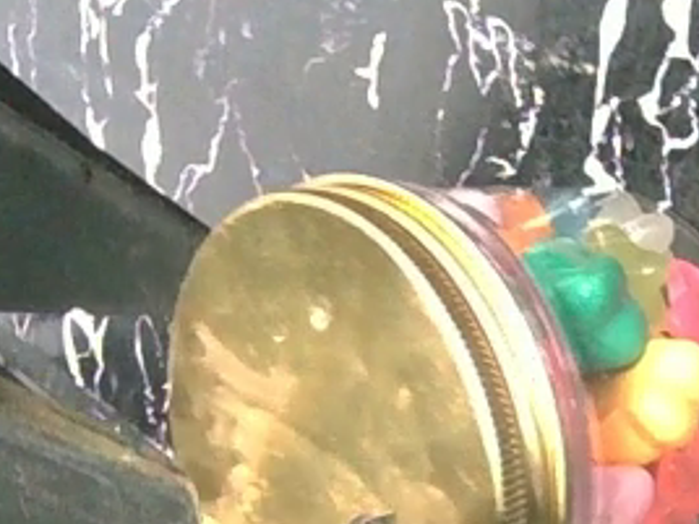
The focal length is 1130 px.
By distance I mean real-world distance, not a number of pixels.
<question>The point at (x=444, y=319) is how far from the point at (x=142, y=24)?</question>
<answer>The segment joining the point at (x=142, y=24) and the point at (x=444, y=319) has a length of 21.4 cm.</answer>
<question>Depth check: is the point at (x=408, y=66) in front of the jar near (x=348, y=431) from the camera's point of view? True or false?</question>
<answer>False</answer>
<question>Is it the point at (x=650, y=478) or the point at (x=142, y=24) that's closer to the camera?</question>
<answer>Comparing the point at (x=650, y=478) with the point at (x=142, y=24), the nearer to the camera is the point at (x=650, y=478).</answer>
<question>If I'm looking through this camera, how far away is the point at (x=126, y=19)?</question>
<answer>Along the camera's viewing axis, the point at (x=126, y=19) is 34.6 cm out.</answer>
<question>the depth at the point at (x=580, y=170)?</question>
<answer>In this image, the depth of the point at (x=580, y=170) is roughly 21.7 cm.</answer>
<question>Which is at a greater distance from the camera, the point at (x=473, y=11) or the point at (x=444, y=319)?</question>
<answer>Of the point at (x=473, y=11) and the point at (x=444, y=319), the camera is farther from the point at (x=473, y=11).</answer>
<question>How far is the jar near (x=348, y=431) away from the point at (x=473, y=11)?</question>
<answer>Between the jar near (x=348, y=431) and the point at (x=473, y=11), the distance is 10.5 cm.</answer>
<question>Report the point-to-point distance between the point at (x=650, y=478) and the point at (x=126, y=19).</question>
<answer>The vector from the point at (x=650, y=478) to the point at (x=126, y=19) has a length of 22.9 cm.</answer>
